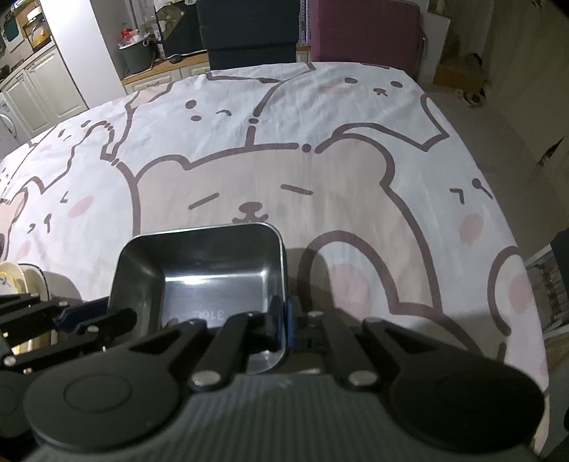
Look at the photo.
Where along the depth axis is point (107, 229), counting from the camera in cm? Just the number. 27
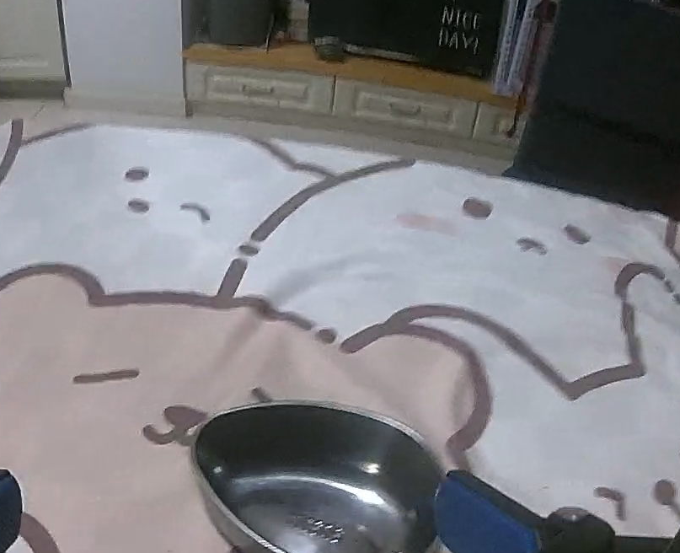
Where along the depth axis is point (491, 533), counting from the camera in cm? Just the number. 11
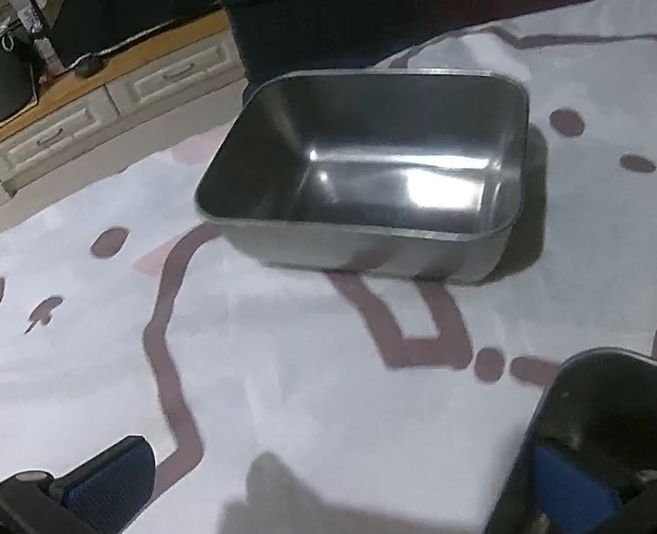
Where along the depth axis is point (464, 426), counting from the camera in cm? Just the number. 20
